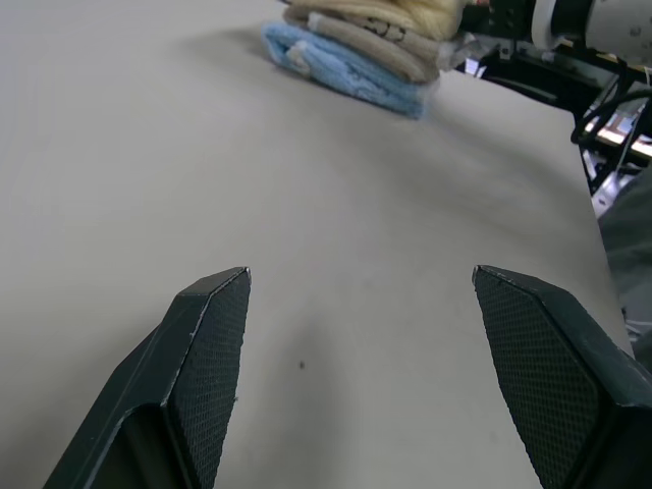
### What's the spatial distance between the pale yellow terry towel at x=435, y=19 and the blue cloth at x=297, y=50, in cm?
12.1 cm.

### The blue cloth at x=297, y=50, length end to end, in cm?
16.9 cm.

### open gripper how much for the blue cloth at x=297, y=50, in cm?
3.7 cm.

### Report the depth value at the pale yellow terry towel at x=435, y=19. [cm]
32.7 cm.

